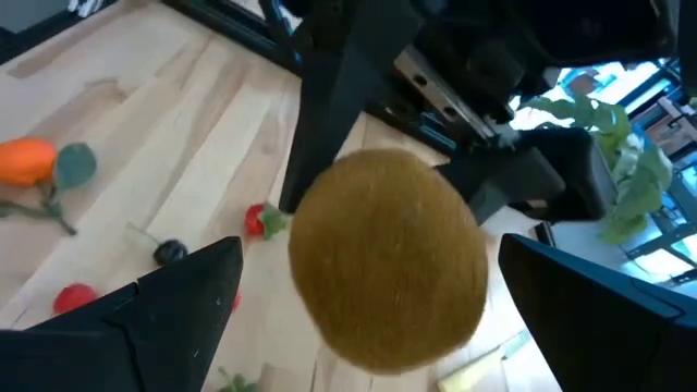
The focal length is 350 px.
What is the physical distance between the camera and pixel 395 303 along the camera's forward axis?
0.082m

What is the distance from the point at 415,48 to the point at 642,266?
11.811ft

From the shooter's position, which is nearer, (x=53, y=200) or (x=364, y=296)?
(x=364, y=296)

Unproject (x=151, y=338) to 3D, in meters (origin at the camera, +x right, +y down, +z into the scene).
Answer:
(-0.036, 0.027, 0.065)

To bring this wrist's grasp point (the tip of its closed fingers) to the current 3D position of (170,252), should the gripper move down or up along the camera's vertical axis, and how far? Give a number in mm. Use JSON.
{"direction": "down", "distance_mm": 28}

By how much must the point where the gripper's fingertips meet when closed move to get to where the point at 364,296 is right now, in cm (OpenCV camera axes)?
(-0.6, 0.6, -2.6)

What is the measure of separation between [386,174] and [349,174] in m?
0.012

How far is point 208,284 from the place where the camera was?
8.5cm

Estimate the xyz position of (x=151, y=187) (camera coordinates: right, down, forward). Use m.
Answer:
(-0.180, -0.005, 0.326)

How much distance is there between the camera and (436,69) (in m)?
0.147

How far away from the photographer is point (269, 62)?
21.22 inches

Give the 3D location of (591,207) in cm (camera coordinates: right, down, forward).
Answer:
(10.8, 0.6, 15.4)

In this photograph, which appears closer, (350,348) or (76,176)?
(350,348)

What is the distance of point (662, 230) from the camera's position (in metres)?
2.701

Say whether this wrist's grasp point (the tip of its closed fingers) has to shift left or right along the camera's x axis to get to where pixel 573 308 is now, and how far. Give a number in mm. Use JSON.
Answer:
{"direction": "right", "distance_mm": 40}

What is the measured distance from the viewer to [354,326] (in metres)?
0.084

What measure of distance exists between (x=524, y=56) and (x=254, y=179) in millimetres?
308

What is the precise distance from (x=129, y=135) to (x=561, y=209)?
0.370 m

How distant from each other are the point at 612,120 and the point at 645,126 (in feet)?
12.586

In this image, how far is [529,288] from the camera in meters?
0.094

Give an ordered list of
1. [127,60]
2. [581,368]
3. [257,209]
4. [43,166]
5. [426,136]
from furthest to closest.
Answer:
[426,136] > [127,60] > [257,209] > [43,166] > [581,368]

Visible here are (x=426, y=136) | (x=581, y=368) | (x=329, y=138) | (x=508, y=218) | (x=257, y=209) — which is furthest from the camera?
(x=426, y=136)

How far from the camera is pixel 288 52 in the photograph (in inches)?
21.06

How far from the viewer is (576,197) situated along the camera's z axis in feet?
0.528

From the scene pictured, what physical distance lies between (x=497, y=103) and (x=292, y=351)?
253mm

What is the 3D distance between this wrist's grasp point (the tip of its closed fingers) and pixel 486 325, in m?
0.382

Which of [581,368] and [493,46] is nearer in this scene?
[581,368]
